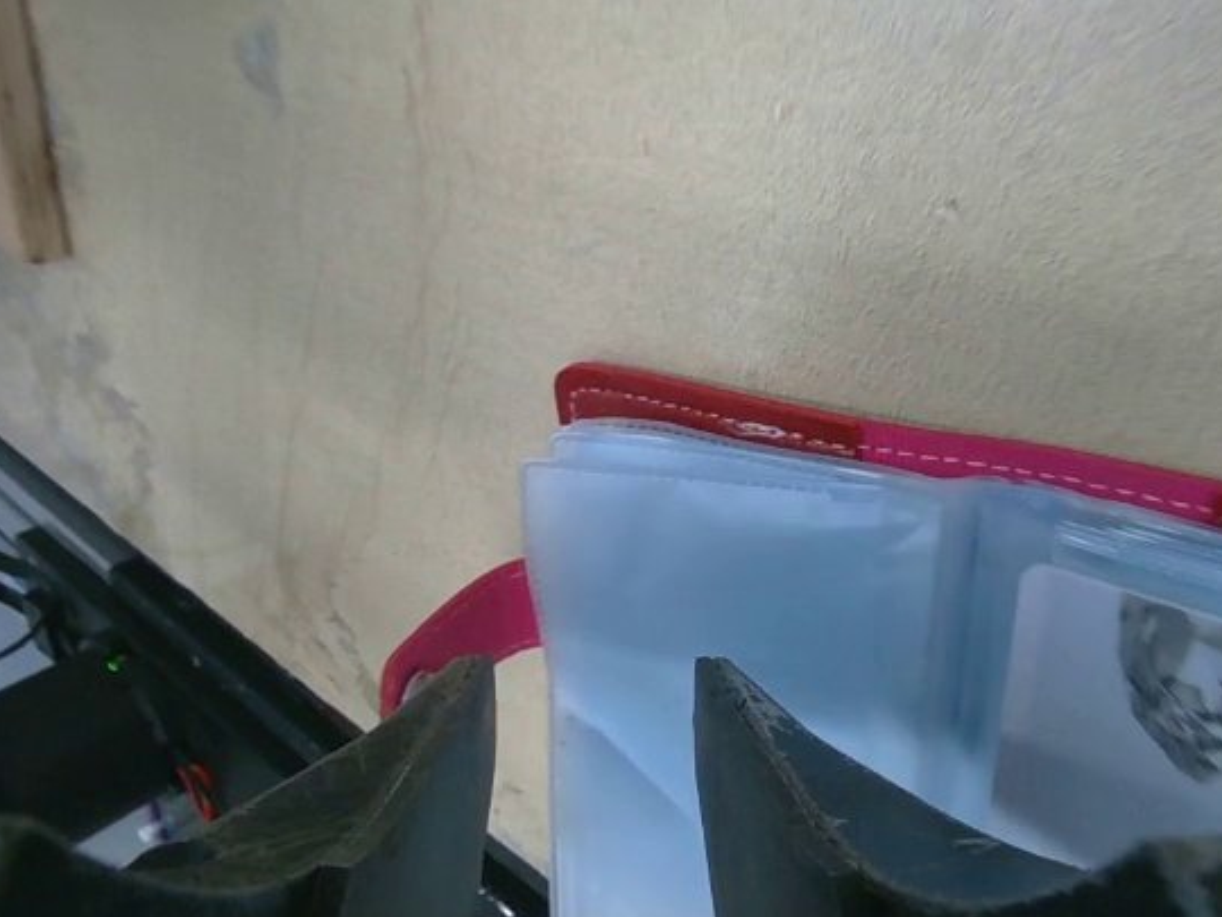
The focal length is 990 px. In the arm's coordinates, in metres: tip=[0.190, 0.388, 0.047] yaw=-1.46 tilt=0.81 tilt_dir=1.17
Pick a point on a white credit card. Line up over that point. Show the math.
White credit card: pixel (1193, 727)
Where the gripper would land: (673, 633)
Gap right in the image ≈ 0.073 m
Gap up in the image ≈ 0.016 m, ignoring height (the point only appears below the landing spot because of the viewpoint)
Image right, in the arm's axes = (cos(yaw), sin(yaw)) = (cos(-1.46), sin(-1.46)) = (0.111, -0.994)
Image up, in the arm's axes = (-sin(yaw), cos(yaw)) = (0.994, 0.111)
Move = gap right × image right + gap up × image up = 0.073 × (0.111, -0.994) + 0.016 × (0.994, 0.111) = (0.024, -0.071) m
New position = tip + move = (0.190, 0.388) + (0.024, -0.071) = (0.214, 0.317) m
Length of the move = √(0.024² + (-0.071)²) = 0.075 m
Lined up before the move (within 0.02 m)? 0.075 ≥ 0.02, so no
